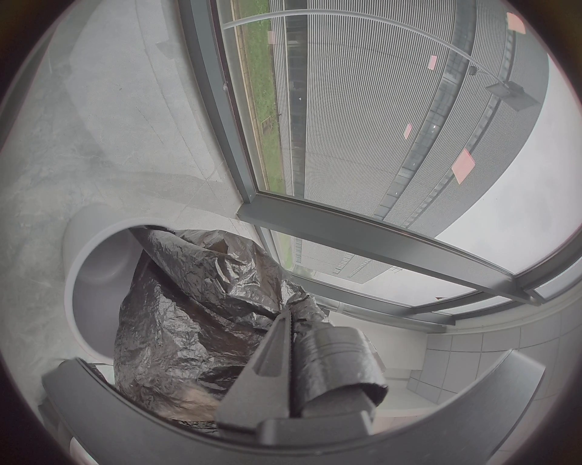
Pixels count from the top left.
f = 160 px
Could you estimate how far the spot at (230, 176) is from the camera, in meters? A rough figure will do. 0.63 meters.
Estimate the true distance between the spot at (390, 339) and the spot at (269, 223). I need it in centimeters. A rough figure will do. 291 centimeters.
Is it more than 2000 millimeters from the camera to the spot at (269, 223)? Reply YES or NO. NO.
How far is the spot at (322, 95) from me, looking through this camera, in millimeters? 336 millimeters.
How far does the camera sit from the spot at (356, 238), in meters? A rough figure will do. 0.66 meters.
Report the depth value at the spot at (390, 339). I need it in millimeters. 2072 millimeters.
